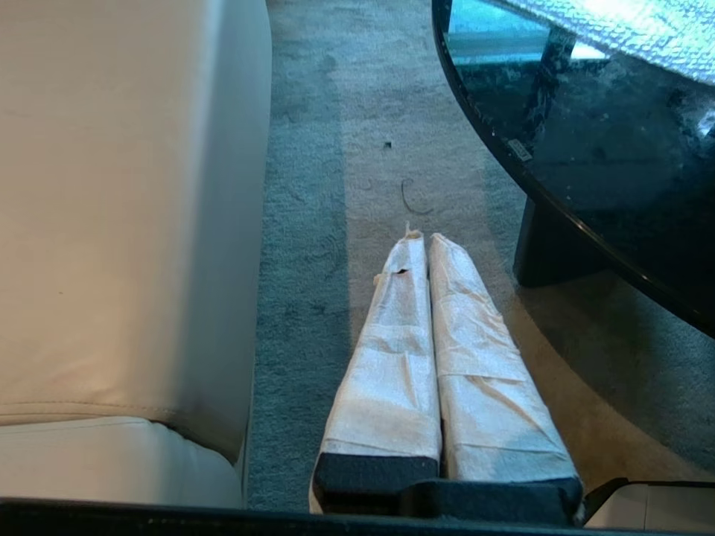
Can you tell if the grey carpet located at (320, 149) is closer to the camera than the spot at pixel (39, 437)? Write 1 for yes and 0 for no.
0
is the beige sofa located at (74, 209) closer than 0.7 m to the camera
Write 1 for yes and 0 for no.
1
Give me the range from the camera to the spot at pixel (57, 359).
Around 34.8 cm
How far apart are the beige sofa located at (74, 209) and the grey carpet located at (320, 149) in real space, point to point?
Around 67.7 cm
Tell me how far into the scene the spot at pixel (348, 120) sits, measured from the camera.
Around 107.1 cm
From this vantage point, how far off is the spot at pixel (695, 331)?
Around 77.4 cm
